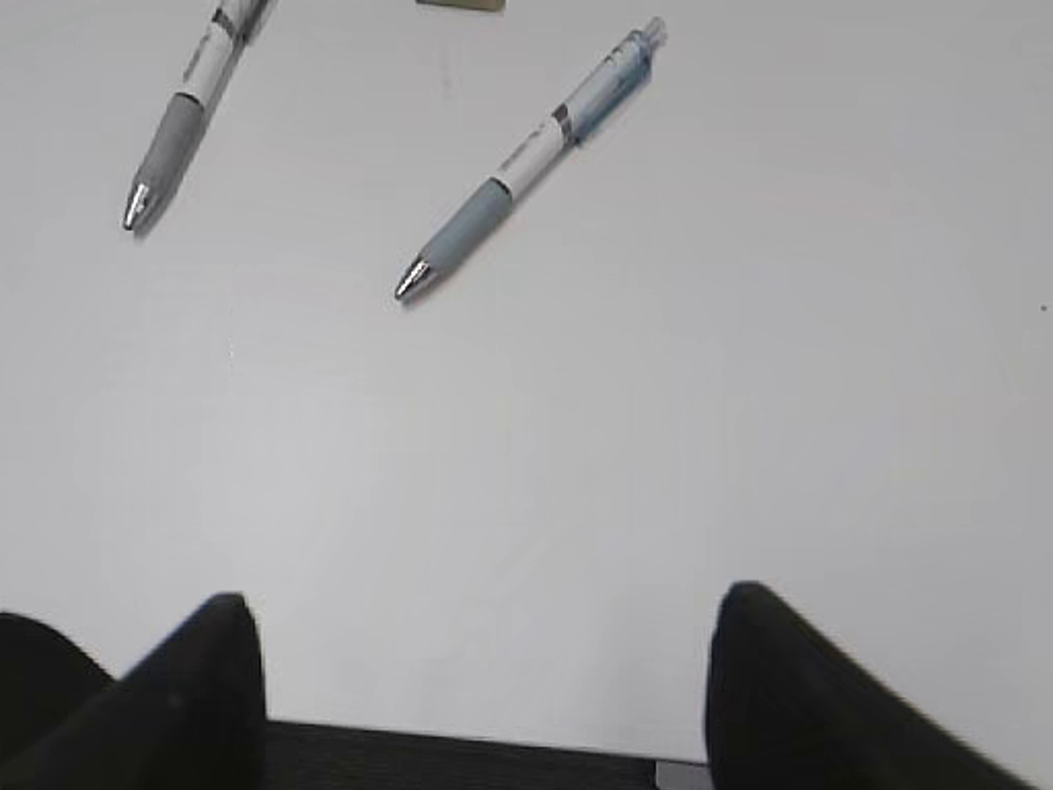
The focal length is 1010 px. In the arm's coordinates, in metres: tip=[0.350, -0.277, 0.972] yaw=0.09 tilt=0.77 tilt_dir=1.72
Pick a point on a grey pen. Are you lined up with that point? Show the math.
Grey pen: pixel (184, 120)
Where the gripper would land, going straight down: (516, 754)
Offset right in the image: about -0.113 m
Offset up in the image: about 0.217 m
Image right, in the arm's axes = (cos(yaw), sin(yaw)) = (cos(0.09), sin(0.09)) = (0.996, 0.090)
Image up, in the arm's axes = (-sin(yaw), cos(yaw)) = (-0.090, 0.996)
Move = offset right * image right + offset up * image up = -0.113 * (0.996, 0.090) + 0.217 * (-0.090, 0.996) = (-0.132, 0.206) m
Target = tip + move = (0.350, -0.277) + (-0.132, 0.206) = (0.218, -0.071) m
Length of the move = sqrt((-0.132)^2 + 0.206^2) = 0.245 m
Lined up (within 0.02 m)? 0.245 >= 0.02, so no
